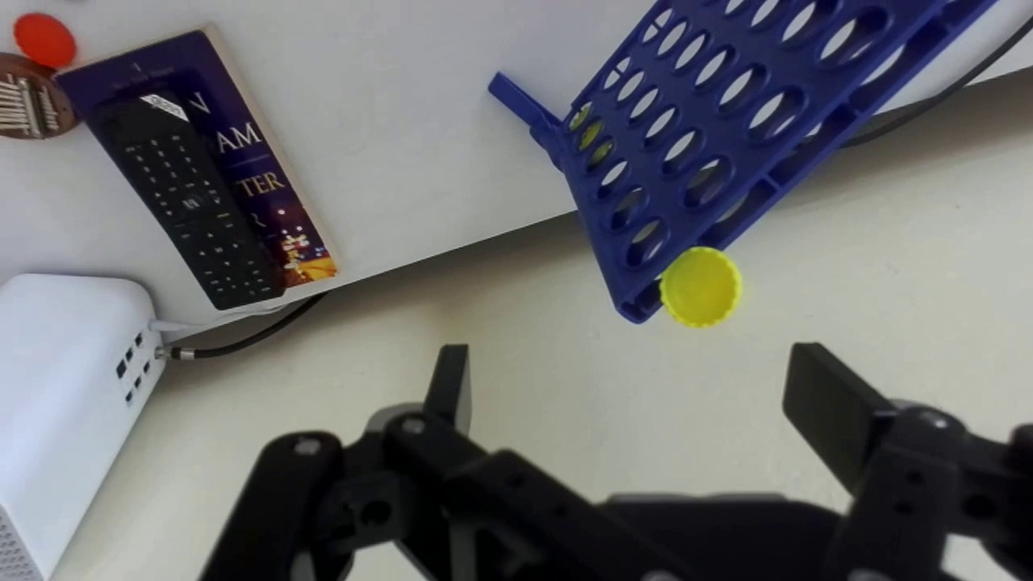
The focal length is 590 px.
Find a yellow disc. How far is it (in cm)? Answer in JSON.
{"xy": [701, 288], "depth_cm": 23.1}
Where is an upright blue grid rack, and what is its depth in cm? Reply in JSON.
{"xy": [614, 241], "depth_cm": 27.0}
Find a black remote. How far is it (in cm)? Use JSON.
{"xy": [190, 201], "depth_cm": 39.7}
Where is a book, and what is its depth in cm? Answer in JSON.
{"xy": [241, 141], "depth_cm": 40.3}
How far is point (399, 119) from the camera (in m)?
0.434
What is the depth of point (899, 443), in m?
0.107
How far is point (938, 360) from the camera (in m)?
0.359
